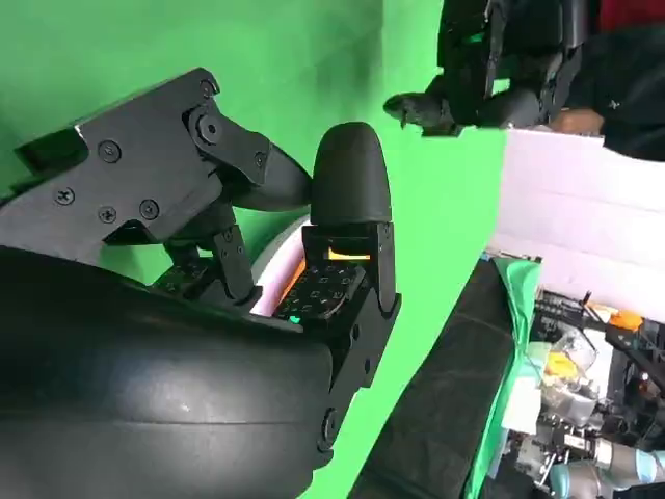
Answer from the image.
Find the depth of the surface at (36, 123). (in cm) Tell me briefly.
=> The range from the camera to the surface at (36, 123) is 13.0 centimeters.
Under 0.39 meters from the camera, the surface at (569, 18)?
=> yes
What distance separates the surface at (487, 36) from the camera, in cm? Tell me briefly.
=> The surface at (487, 36) lies at roughly 21.2 centimeters from the camera.
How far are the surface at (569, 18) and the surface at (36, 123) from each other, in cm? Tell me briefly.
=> Taking depth into account, the surface at (569, 18) and the surface at (36, 123) are 24.5 centimeters apart.
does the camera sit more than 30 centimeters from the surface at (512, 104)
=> no
